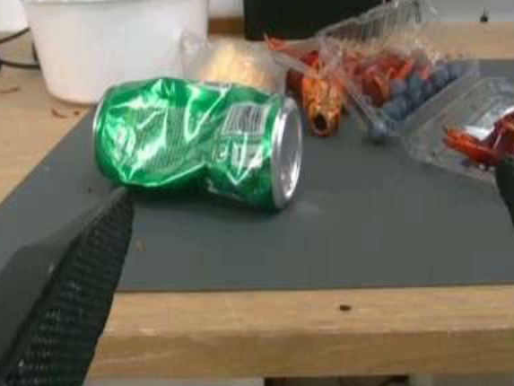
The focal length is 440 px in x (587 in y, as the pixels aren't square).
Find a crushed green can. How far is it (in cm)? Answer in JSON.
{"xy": [199, 139], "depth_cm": 29.7}
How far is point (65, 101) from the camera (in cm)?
48.8
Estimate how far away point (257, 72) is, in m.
0.402
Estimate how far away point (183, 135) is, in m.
0.300
